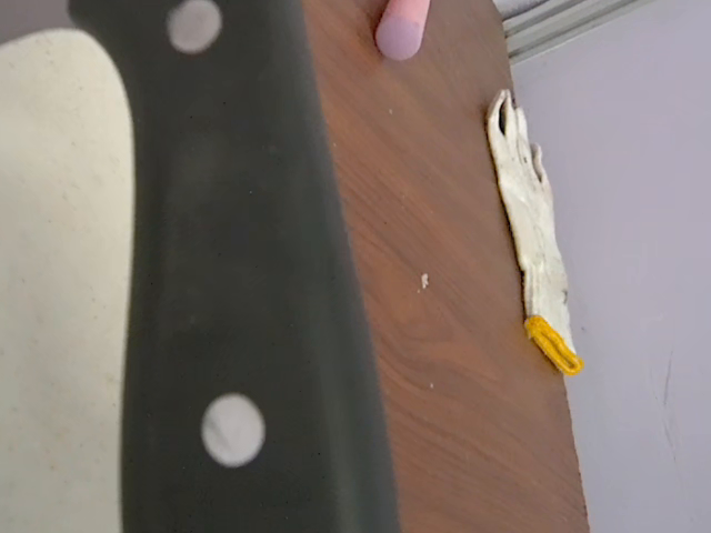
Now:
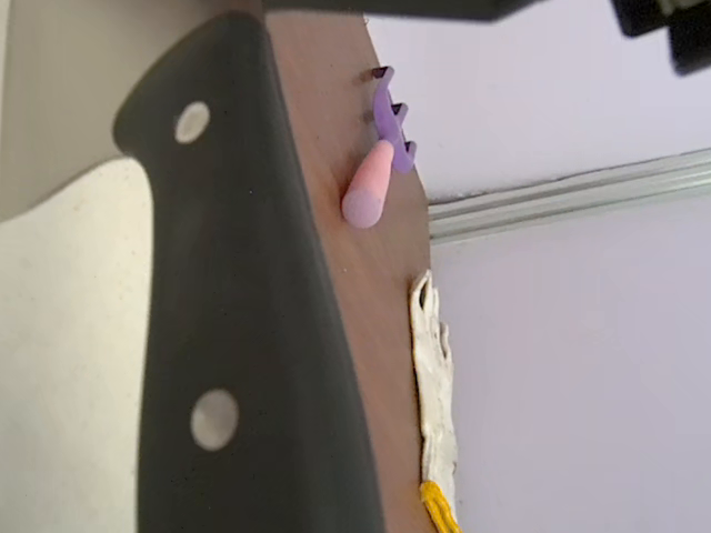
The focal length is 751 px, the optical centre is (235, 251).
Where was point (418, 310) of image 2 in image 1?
[498, 136]
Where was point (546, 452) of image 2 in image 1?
[669, 259]
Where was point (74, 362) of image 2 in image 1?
[20, 280]
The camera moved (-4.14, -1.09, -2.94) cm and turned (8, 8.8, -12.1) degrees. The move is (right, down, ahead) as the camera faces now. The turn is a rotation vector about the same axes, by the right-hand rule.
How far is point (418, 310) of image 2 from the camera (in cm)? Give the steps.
Match in image 1: (498, 136)
Lens distortion: small, but non-square pixels can throw off triangulation
Depth by eye ≈ 60.9 cm
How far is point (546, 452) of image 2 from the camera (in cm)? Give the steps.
Match in image 1: (669, 259)
Lens distortion: small, but non-square pixels can throw off triangulation
Depth by eye ≈ 71.1 cm
